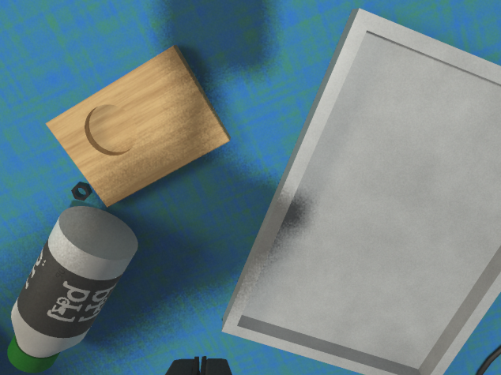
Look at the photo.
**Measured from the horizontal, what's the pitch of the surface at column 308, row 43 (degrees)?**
Around 0°.

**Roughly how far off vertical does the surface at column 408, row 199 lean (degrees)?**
Around 90°.

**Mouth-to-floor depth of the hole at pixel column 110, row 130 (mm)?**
Around 7 millimeters.

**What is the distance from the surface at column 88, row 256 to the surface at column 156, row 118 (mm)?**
Around 81 millimeters.

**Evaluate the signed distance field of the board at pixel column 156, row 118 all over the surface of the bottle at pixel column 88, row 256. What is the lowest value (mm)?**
Around 7 millimeters.

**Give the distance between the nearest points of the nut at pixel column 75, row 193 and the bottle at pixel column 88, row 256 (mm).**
Around 3 millimeters.

